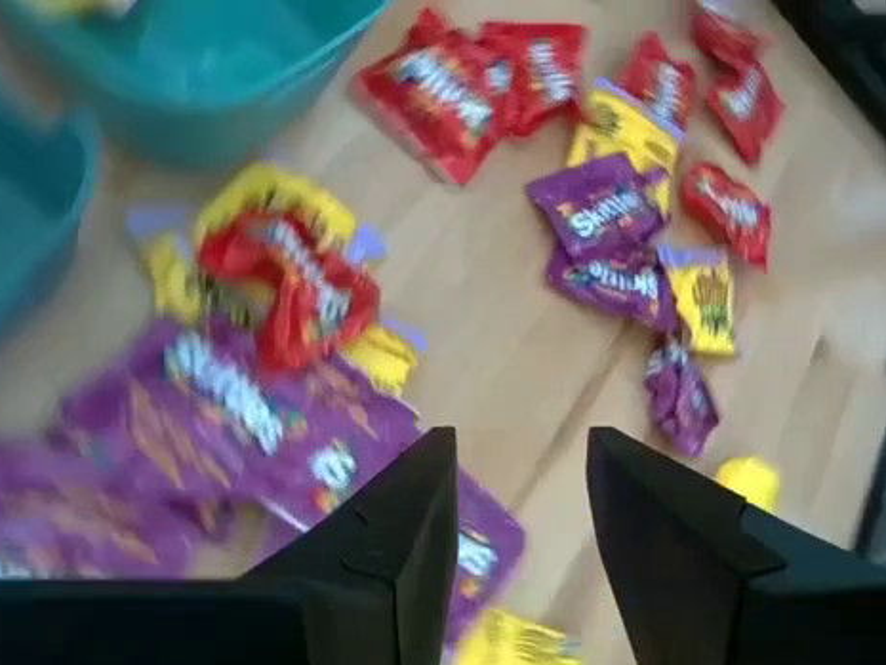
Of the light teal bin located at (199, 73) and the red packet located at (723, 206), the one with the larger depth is the red packet.
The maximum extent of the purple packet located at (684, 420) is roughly 6.4 centimeters.
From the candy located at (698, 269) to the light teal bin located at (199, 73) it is 30.8 centimeters.
